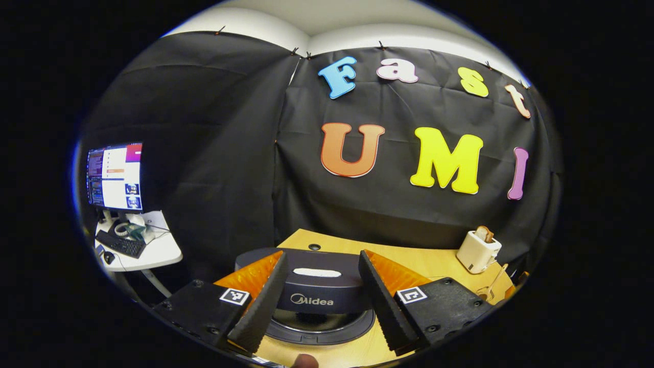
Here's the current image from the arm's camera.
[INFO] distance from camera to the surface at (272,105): 836 millimeters.
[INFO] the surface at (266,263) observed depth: 117 millimeters.
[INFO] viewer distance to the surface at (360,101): 719 millimeters.
